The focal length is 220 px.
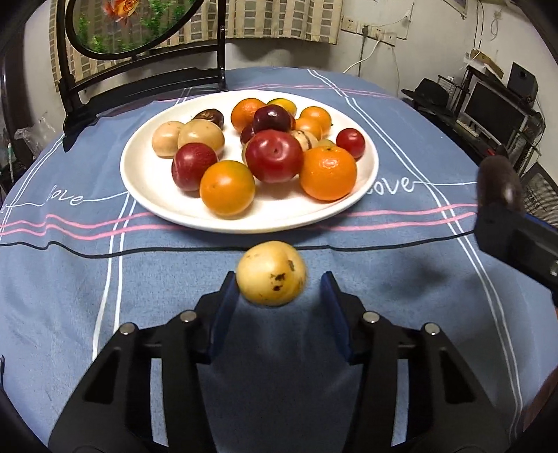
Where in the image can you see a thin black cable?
(383, 248)

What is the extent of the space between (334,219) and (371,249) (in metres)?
0.038

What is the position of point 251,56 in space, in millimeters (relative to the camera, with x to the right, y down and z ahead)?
(-126, -768, 780)

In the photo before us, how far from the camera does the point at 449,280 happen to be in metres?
0.131

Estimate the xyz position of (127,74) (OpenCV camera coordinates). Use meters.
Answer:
(-0.748, -0.726, 0.661)

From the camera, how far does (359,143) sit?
0.187 meters

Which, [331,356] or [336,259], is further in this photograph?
[336,259]

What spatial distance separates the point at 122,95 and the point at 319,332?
19.33 inches

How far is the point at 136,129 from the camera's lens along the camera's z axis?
0.818 feet

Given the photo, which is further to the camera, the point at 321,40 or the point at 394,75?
the point at 394,75

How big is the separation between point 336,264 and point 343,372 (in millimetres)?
72

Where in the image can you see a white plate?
(146,195)

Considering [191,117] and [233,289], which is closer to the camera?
[233,289]

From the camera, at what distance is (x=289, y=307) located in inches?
4.71

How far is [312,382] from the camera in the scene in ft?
0.299

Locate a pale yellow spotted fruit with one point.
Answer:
[271, 274]

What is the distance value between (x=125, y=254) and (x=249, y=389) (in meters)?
0.126

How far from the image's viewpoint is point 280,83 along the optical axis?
14.61 inches

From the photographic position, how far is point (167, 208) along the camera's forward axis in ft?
0.464

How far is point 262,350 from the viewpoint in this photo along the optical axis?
103 mm
